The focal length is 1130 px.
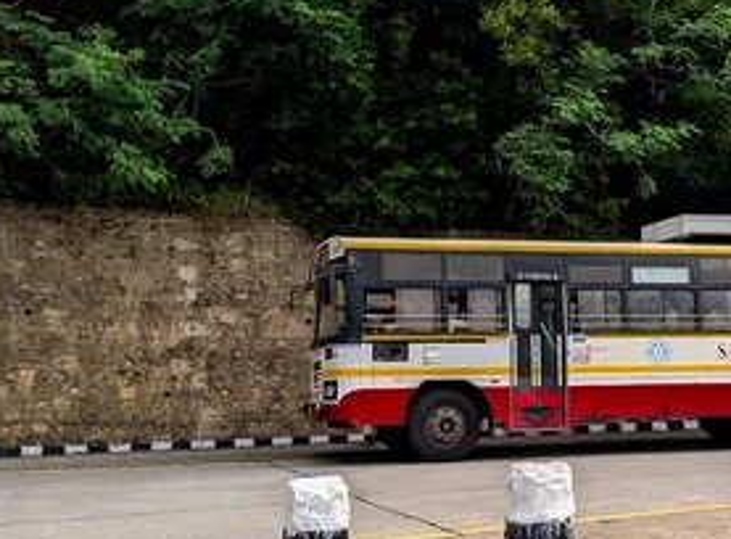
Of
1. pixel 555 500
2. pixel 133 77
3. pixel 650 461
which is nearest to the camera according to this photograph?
pixel 555 500

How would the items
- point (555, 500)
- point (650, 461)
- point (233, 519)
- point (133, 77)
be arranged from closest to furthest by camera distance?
point (555, 500), point (233, 519), point (650, 461), point (133, 77)

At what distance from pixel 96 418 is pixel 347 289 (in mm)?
5926

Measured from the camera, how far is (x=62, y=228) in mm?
18566

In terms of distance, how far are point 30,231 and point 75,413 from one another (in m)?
2.92

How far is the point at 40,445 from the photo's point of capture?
18033 mm

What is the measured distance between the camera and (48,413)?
59.7 ft

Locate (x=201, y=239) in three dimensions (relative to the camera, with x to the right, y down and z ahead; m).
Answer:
(-2.65, -0.49, 19.16)

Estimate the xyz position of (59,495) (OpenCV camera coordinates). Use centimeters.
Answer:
(-299, 224, 1163)

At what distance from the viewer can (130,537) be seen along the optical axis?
8.66 metres

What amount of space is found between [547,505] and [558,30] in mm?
15563

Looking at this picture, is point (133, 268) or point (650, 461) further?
point (133, 268)

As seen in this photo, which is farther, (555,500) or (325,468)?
(325,468)

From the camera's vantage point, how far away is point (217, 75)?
19919mm

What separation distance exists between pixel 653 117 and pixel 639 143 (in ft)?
6.16

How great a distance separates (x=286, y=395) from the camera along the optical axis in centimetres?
1925

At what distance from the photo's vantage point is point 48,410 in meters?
18.2

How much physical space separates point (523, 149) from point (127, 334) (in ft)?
23.1

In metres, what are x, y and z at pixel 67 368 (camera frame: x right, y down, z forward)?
(-4.58, 1.55, 18.33)

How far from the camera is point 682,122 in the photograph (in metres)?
19.2

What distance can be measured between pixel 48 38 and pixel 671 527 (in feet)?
44.1

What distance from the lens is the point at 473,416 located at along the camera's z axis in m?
14.7

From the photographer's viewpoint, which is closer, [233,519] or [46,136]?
[233,519]
